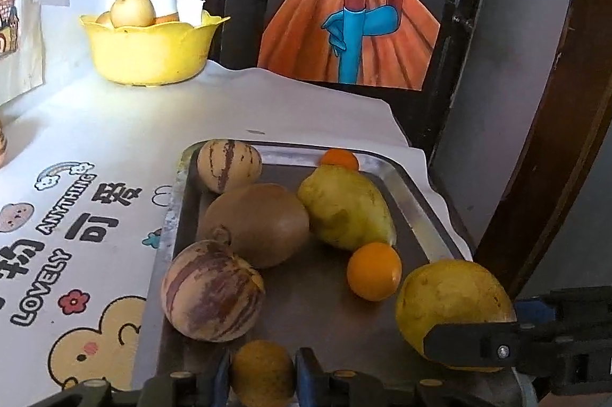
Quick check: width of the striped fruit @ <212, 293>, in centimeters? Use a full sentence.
The striped fruit @ <212, 293> is roughly 5 cm across.
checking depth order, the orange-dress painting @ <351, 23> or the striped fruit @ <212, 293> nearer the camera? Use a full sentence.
Of the orange-dress painting @ <351, 23> and the striped fruit @ <212, 293>, nearest the camera position is the striped fruit.
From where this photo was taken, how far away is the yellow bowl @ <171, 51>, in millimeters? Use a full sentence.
From where the picture was taken, the yellow bowl @ <171, 51> is about 441 mm away.
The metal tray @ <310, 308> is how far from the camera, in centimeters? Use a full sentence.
From where the picture was taken, the metal tray @ <310, 308> is about 22 cm away.
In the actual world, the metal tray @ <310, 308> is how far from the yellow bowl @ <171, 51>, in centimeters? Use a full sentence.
Going straight from the metal tray @ <310, 308> to the yellow bowl @ <171, 51> covers 39 cm.
